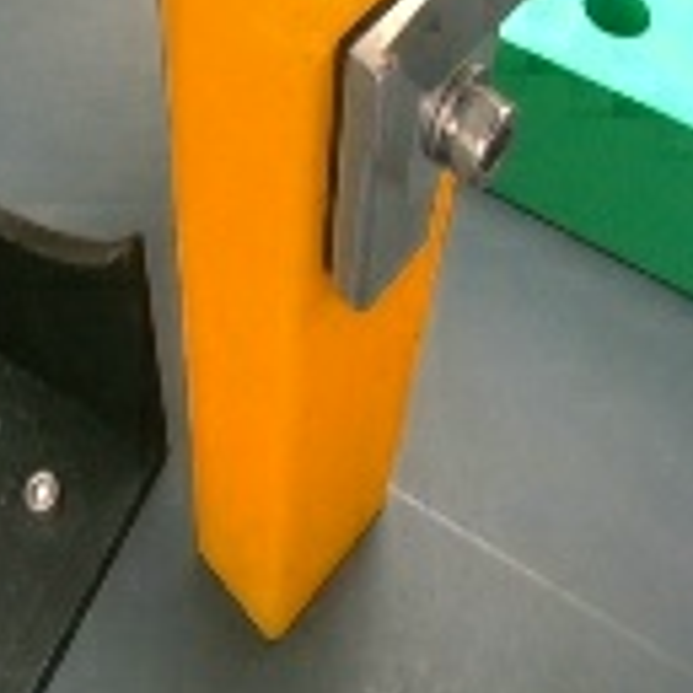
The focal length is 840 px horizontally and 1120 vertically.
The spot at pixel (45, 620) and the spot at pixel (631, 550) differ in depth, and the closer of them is the spot at pixel (45, 620).
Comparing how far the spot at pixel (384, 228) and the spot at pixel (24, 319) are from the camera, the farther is the spot at pixel (24, 319).
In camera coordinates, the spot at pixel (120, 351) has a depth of 0.217 m.
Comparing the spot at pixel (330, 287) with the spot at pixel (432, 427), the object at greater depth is the spot at pixel (432, 427).
